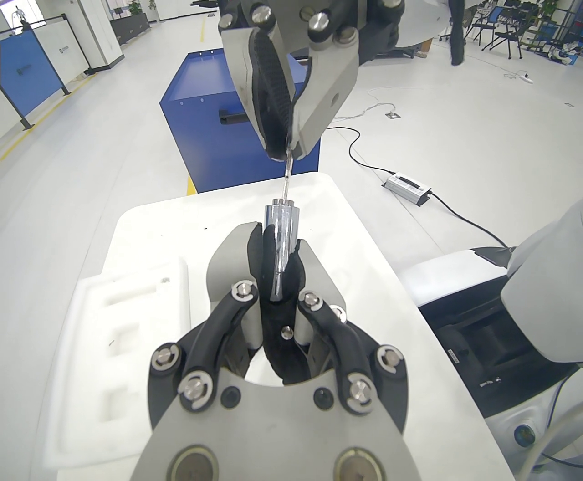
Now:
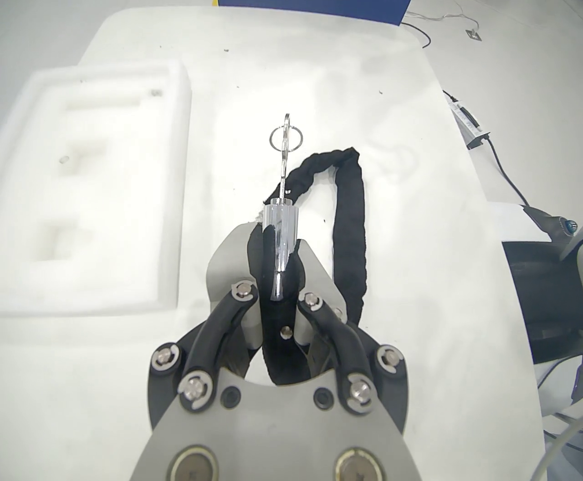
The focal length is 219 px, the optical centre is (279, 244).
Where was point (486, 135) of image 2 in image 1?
[429, 191]
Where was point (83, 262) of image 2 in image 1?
[135, 417]
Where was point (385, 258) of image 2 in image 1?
hidden
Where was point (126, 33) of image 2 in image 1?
[136, 228]
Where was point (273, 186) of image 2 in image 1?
hidden
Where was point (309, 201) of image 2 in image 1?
hidden
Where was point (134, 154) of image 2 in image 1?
[157, 329]
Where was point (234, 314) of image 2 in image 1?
on the gripper
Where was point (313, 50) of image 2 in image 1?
[261, 211]
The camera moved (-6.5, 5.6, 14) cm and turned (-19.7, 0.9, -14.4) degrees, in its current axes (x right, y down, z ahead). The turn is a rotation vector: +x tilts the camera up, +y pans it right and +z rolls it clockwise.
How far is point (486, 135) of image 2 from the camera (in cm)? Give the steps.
Same point in image 1: (429, 191)
Lens distortion: too large to triangulate
Estimated depth ≈ 109.6 cm
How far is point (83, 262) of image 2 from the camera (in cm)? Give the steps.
Same point in image 1: (135, 417)
Lens distortion: too large to triangulate
Estimated depth ≈ 18.1 cm
